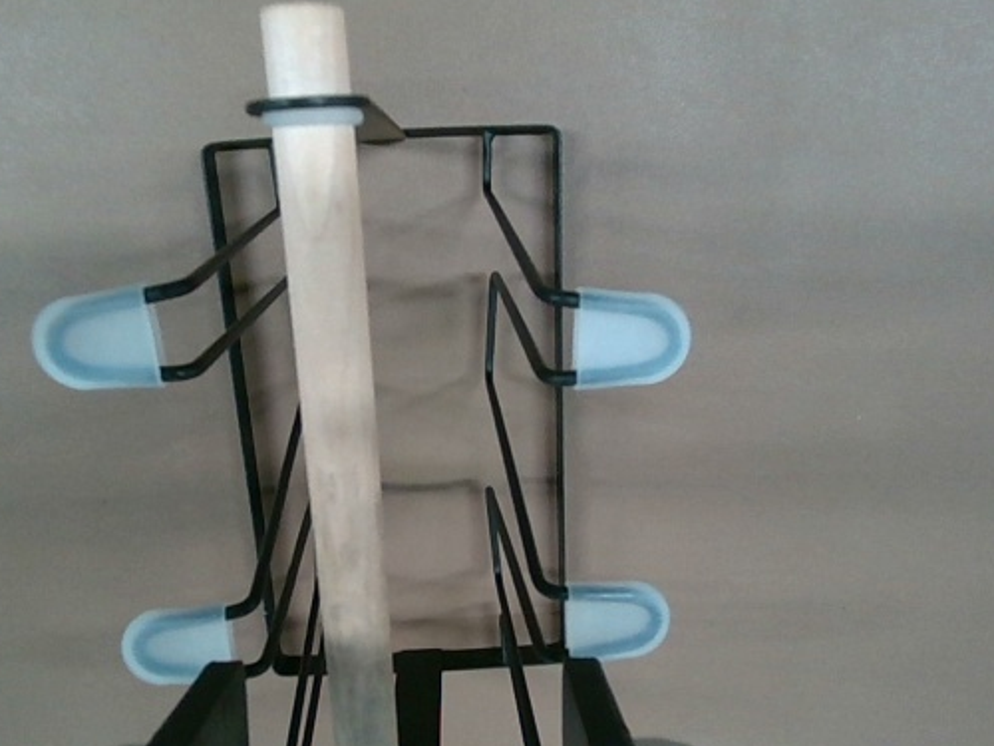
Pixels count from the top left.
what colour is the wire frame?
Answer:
The wire frame is black.
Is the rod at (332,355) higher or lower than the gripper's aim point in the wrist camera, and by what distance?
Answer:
Up 7.3 centimeters.
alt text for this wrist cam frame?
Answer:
A pale round wooden stick stands in front of a black wire rack with translucent tips, against a plain grey-brown background.
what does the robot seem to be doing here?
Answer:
It seems to be working at a wire rack, perhaps to hang or remove something, though a single frame doesn't make the task certain.
